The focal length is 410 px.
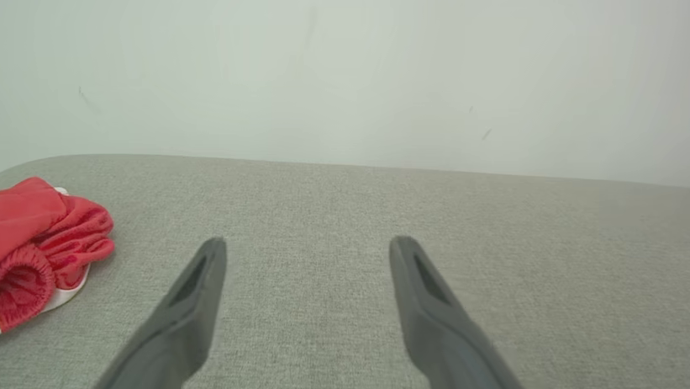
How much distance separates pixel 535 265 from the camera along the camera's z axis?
0.303 metres

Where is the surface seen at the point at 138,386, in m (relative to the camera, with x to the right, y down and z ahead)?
(-0.034, 0.032, 0.061)

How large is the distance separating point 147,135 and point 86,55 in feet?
0.430

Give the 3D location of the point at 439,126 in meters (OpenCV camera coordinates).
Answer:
(0.138, -0.098, 0.627)

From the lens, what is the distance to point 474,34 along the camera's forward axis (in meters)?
0.581

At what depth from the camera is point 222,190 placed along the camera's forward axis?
1.206ft

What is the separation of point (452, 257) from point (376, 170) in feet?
0.554

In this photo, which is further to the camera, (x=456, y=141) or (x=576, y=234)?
(x=456, y=141)

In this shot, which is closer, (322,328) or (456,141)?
(322,328)

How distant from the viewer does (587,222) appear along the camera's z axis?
377mm

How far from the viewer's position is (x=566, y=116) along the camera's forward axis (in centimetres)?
63.7

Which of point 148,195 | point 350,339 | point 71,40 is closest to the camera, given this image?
point 350,339

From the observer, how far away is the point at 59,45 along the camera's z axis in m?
0.535

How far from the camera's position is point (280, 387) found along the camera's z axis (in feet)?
0.636

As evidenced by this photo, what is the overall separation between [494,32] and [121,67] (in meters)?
0.510

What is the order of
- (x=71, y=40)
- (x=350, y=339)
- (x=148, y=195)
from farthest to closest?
(x=71, y=40), (x=148, y=195), (x=350, y=339)

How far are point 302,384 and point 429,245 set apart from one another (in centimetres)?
15.4

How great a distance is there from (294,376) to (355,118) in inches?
18.17

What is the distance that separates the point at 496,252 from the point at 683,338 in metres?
0.121

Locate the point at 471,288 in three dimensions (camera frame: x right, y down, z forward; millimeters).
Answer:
(84, 62, 272)

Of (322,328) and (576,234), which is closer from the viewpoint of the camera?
(322,328)

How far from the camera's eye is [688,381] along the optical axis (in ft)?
0.739

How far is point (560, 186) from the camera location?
458mm
